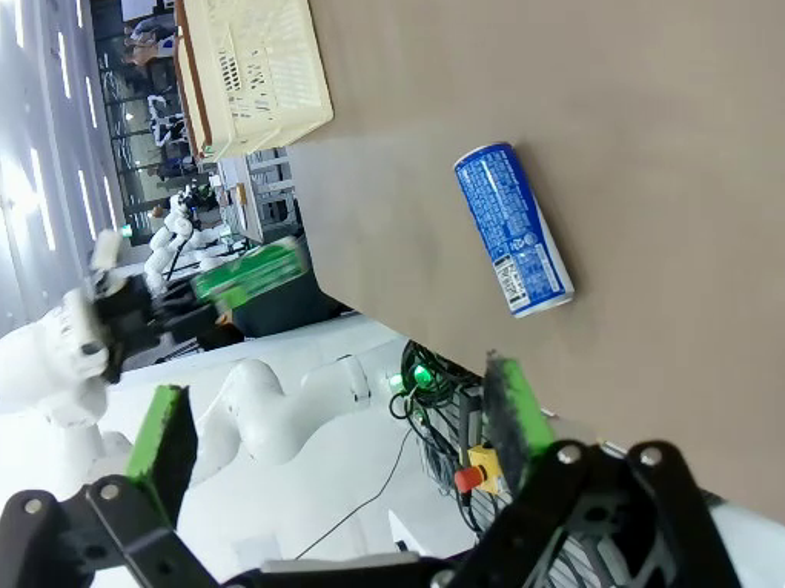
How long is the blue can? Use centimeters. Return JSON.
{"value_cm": 13.1}

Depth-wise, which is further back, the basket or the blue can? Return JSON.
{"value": "basket"}

